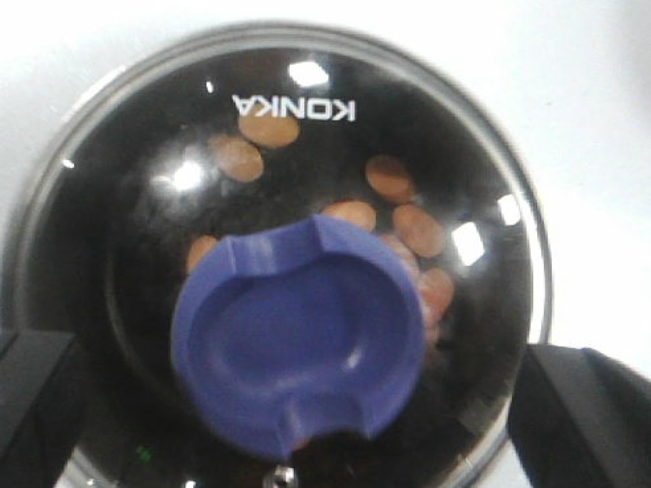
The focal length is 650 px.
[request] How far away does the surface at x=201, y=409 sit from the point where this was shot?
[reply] About 148 mm.
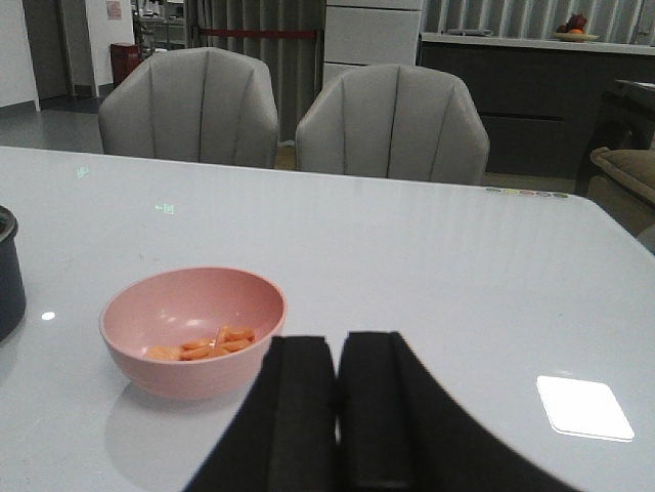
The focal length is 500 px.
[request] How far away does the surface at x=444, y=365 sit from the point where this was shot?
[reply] About 428 mm.
